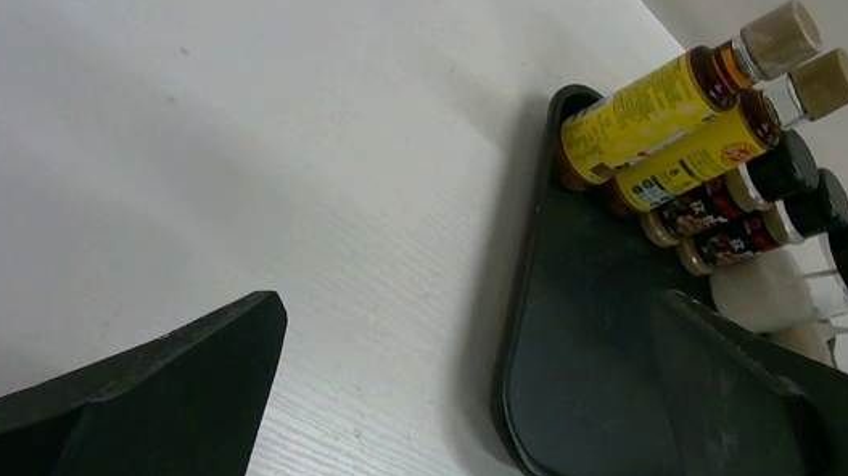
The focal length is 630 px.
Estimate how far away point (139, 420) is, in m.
0.090
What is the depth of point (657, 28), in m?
0.547
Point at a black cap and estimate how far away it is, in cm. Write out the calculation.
Location: (782, 174)
Endpoints: (756, 186), (812, 154)
Size in pixels = sqrt((812 - 756)^2 + (186 - 154)^2) = 64 px
Physical size: about 3.9 cm
Depth = focal length * physical size / size in pixels = 630 * 3.9 / 64 = 38.4 cm
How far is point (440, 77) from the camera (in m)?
0.339
